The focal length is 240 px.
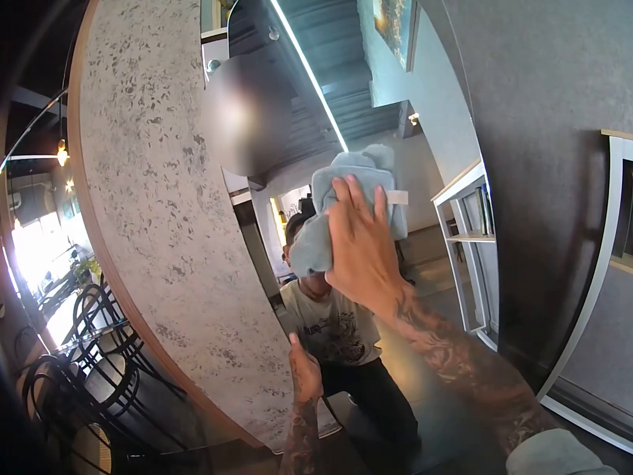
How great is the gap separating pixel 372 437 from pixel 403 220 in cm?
91.2

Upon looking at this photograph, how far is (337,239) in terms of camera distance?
292 mm

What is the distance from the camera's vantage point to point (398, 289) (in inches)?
11.05

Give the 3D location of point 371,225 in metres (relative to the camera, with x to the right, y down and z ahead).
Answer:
(0.070, -0.015, 0.308)

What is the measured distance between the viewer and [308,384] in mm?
363

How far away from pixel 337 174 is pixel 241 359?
20.10 inches

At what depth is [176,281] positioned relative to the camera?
45.4 cm

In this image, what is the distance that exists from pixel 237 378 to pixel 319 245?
1.692 ft

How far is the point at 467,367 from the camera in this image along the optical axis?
0.724 ft

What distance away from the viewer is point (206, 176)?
434mm

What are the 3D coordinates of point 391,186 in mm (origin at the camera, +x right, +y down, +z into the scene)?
(102, -72, 320)

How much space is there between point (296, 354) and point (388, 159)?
348 millimetres

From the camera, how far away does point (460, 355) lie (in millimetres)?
229

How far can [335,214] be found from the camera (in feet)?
0.98

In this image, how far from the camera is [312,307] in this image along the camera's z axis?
2.612 feet

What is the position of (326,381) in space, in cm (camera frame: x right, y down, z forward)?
(2.2, 64.3, 95.2)

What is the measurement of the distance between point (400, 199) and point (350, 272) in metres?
0.13
